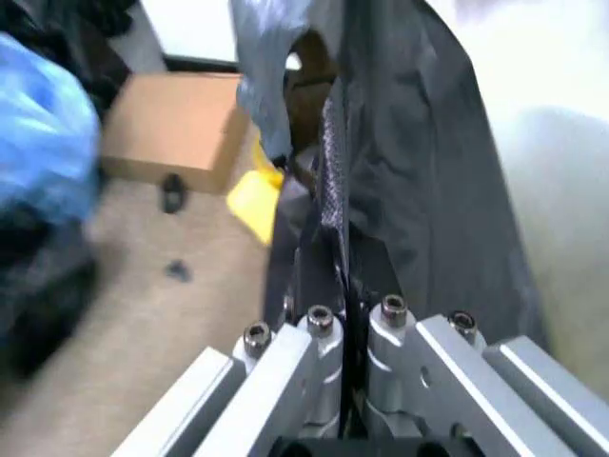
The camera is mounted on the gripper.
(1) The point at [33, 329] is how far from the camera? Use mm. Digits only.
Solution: 483
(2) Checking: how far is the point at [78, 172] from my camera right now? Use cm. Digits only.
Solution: 54.1
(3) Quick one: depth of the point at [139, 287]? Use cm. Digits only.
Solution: 53.2
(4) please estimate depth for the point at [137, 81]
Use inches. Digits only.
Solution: 26.9
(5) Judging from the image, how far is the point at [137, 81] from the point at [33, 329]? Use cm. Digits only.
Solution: 42.0
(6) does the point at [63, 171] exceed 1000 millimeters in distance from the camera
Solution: No
